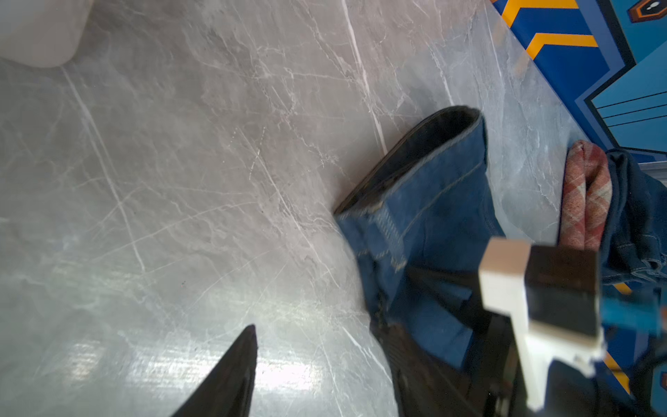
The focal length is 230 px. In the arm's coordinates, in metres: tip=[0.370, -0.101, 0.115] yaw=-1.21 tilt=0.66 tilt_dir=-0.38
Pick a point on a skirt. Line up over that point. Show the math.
Skirt: at (433, 202)
Going straight down, the gripper lands at: (262, 274)
Offset right in the picture ≈ 0.143 m
Offset up in the picture ≈ 0.053 m
Picture right, in the arm's axes = (cos(yaw), sin(yaw)) = (cos(-1.21), sin(-1.21)) = (0.353, -0.936)
Picture up, in the arm's axes = (-sin(yaw), cos(yaw)) = (0.936, 0.353)
Move = offset right * picture right + offset up * picture up = 0.143 * (0.353, -0.936) + 0.053 * (0.936, 0.353) = (0.100, -0.115) m
Goal = tip + move = (0.370, -0.101) + (0.100, -0.115) = (0.470, -0.216) m
Distance to move = sqrt(0.100^2 + (-0.115)^2) = 0.152 m
Lined up to begin with (within 0.02 m)? 0.152 >= 0.02, so no
